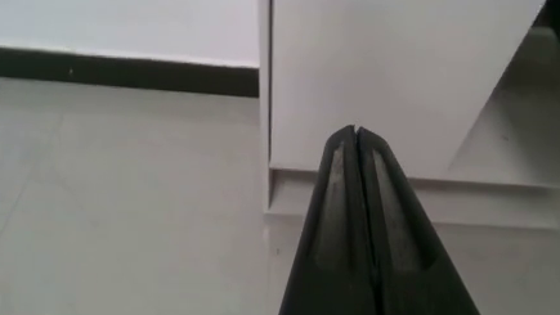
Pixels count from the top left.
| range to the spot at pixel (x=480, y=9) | 12.5 inches |
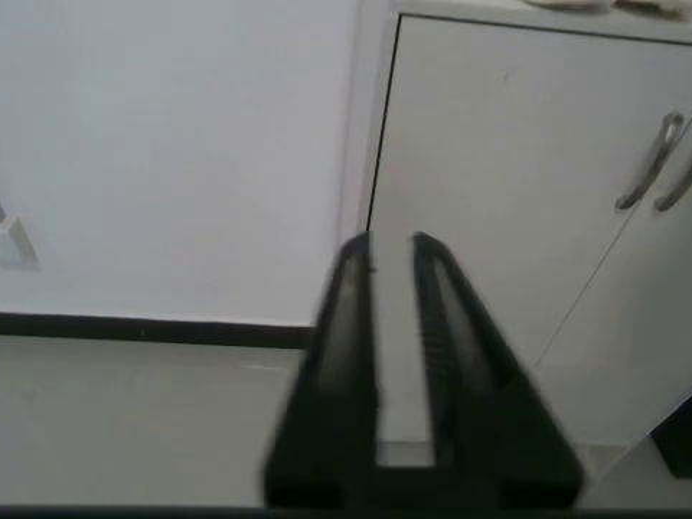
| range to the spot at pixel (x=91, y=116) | 22.9 inches |
